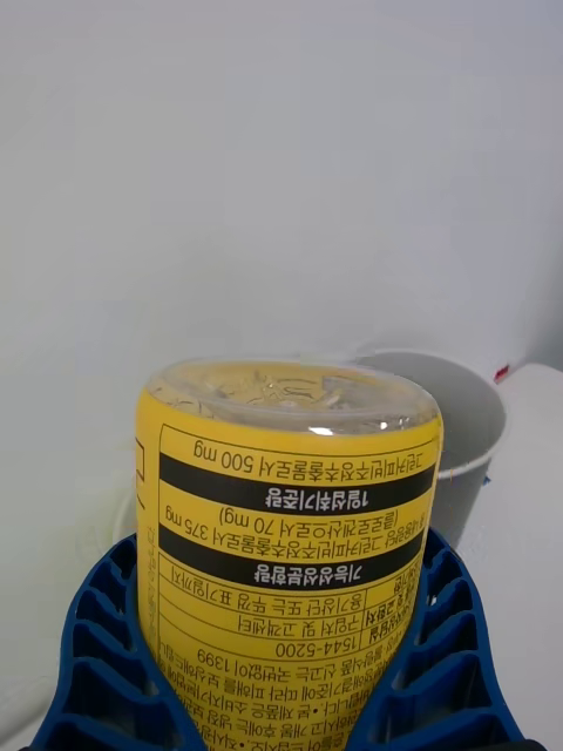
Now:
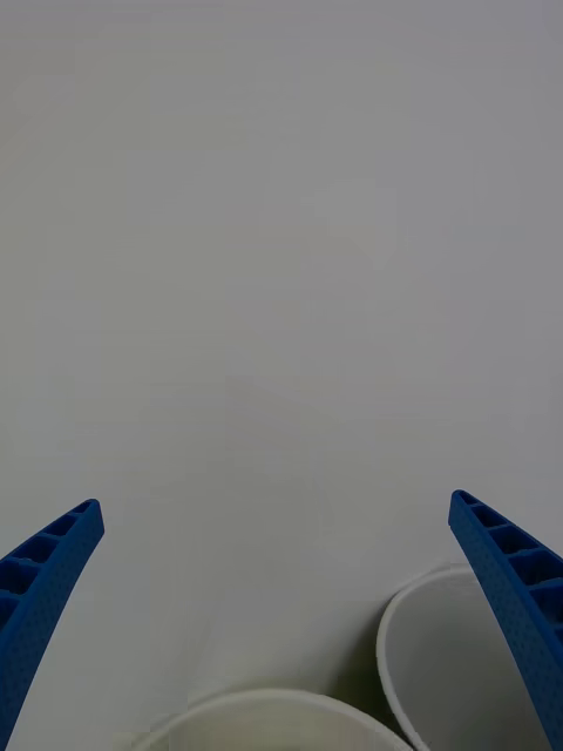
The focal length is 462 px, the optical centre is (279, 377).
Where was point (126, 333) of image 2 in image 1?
[92, 226]
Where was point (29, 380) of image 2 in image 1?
[38, 267]
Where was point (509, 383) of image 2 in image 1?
[402, 219]
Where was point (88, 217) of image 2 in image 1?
[46, 147]
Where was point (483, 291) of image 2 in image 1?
[369, 146]
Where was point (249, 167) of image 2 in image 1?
[152, 81]
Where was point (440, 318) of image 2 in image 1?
[332, 175]
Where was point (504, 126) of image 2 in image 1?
out of view
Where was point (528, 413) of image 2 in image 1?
[423, 242]
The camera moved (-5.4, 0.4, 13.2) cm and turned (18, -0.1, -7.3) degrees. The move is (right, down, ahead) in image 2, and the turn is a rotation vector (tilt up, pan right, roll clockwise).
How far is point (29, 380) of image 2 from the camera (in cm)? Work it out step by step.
In image 1: (38, 267)
Lens distortion: small
Corrected for the turn = (38, 267) rotated by (-18, 0.1, 7.3) degrees = (53, 385)
Shift in x = 53 - 29 = 24 px
Pixels from centre = 53 - 279 = -226 px
Depth = (focal length × move right - pixels from centre × move ahead) / shift = (462 × (-5.4) - (-226) × 13.2) / 24 = (-2494.8 - (-2983.2)) / 24 = 488.4 / 24 = 20.3 cm
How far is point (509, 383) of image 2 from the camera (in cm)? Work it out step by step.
In image 1: (402, 219)
Lens distortion: small
Corrected for the turn = (402, 219) rotated by (-18, 0.1, 7.3) degrees = (406, 385)
Shift in x = 406 - 509 = -103 px
Pixels from centre = 406 - 279 = 127 px
Depth = (focal length × move right - pixels from centre × move ahead) / shift = (462 × (-5.4) - 127 × 13.2) / (-103) = (-2494.8 - 1676.4) / (-103) = -4171.2 / (-103) = 40.5 cm
